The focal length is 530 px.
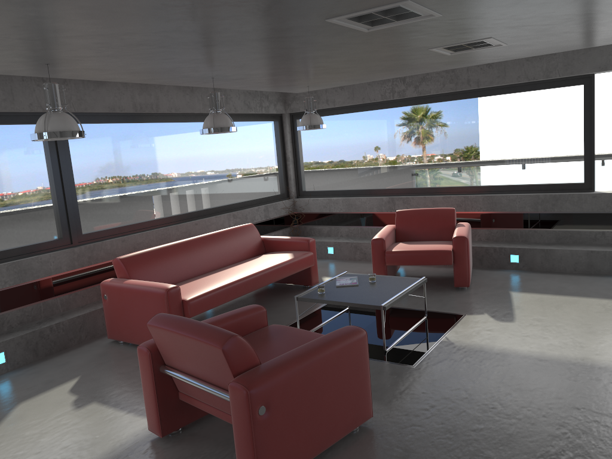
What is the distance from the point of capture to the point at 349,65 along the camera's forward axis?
5413mm

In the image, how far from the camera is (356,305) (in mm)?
4812

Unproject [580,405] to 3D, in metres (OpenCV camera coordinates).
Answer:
(1.83, 1.18, 3.55)

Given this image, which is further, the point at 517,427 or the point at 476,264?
the point at 476,264

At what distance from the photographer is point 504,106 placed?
7.37m

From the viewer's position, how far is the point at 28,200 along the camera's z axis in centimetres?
563

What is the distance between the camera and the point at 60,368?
4990 mm

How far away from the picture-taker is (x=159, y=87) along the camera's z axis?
688 centimetres

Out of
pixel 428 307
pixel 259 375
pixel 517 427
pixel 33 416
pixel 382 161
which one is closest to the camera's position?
pixel 259 375

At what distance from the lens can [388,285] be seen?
529cm

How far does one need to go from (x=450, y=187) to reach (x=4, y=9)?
6.49 metres

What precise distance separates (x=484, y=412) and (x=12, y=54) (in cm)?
399

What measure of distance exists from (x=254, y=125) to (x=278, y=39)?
16.2 feet

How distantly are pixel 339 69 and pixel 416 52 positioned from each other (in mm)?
982

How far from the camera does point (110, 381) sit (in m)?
4.60

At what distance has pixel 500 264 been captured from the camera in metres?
7.21

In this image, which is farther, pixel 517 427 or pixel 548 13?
pixel 548 13

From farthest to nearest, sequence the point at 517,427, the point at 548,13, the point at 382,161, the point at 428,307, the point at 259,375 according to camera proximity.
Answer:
the point at 382,161, the point at 428,307, the point at 548,13, the point at 517,427, the point at 259,375

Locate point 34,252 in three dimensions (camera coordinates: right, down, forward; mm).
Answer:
(-2874, 244, 5619)

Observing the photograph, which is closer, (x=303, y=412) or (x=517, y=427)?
(x=303, y=412)

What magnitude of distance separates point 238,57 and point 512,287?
4.16 meters

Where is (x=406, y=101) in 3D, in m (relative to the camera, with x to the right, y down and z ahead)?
(1.54, -1.95, 8.08)

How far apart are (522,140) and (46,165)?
6036 mm
